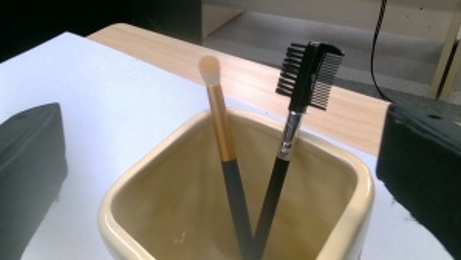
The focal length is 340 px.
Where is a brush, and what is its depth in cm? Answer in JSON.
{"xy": [311, 64], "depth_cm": 13.0}
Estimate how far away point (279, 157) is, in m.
0.14
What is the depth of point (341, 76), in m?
1.48
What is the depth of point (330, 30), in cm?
179.0
